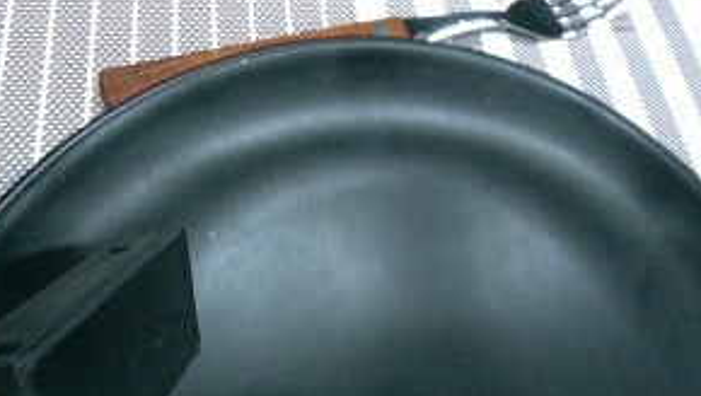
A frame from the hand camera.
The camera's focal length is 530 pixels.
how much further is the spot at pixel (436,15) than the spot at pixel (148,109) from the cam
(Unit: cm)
5.6
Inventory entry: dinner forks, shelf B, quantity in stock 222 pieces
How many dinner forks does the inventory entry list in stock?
The entry lists 222 pieces in stock.
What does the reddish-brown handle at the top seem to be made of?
It seems to be made of wood.
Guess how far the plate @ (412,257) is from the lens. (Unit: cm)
14.8
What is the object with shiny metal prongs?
It is a fork.
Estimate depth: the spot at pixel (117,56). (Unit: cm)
18.0
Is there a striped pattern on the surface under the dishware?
Yes, the surface has a striped pattern.
